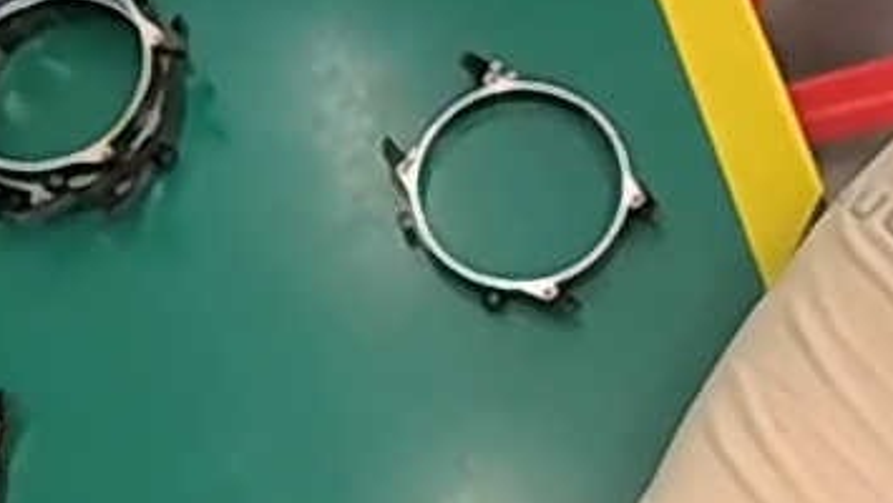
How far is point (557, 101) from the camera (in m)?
0.316
